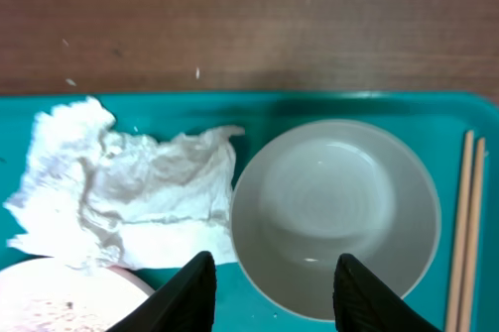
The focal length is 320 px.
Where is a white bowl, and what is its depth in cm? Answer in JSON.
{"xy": [334, 197], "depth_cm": 23.0}
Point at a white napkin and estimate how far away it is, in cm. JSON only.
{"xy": [121, 199], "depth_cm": 20.1}
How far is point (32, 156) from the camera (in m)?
0.23
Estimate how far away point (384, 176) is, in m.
0.22
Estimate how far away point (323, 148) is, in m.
0.22
